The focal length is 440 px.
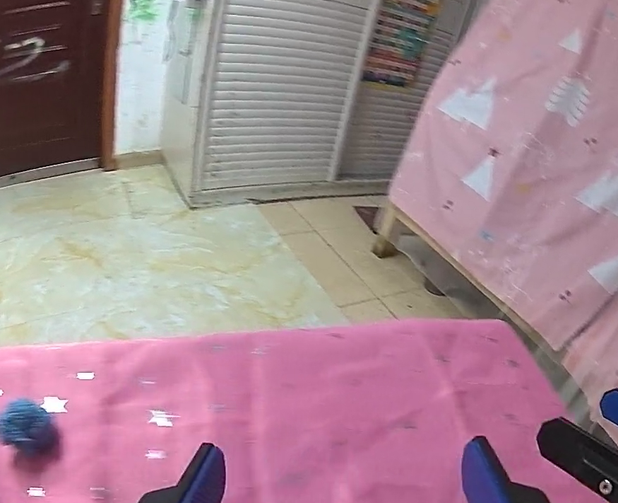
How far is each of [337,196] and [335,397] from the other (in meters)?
2.165

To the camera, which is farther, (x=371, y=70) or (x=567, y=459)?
(x=371, y=70)

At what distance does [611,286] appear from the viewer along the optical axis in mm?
1076

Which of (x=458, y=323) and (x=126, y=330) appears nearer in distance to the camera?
(x=458, y=323)

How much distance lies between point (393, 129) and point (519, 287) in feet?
4.446

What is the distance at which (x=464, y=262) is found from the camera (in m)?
1.518

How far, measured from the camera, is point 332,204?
91.26 inches

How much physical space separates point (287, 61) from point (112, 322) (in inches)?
51.27

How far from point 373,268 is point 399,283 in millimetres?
132

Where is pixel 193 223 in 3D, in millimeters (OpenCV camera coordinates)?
(-521, -140, 1932)

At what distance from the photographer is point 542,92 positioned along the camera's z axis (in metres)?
1.261

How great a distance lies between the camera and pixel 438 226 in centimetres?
160.5

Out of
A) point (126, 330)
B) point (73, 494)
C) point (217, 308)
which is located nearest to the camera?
point (73, 494)

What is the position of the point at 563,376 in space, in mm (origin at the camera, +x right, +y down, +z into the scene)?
(819, 368, 1175)

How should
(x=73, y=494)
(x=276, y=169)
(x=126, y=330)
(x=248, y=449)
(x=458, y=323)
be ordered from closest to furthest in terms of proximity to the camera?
(x=73, y=494)
(x=248, y=449)
(x=458, y=323)
(x=126, y=330)
(x=276, y=169)

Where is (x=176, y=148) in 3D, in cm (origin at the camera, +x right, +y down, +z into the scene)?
(-67.0, -53.9, 210.1)

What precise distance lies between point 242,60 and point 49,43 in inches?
42.64

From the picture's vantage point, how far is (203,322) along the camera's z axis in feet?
4.636

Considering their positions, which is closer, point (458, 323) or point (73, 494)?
point (73, 494)

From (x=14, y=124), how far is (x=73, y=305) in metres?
1.287

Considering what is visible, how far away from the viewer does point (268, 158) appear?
2.082 metres

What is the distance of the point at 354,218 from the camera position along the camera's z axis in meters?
2.233

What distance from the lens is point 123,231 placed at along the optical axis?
178.7 centimetres
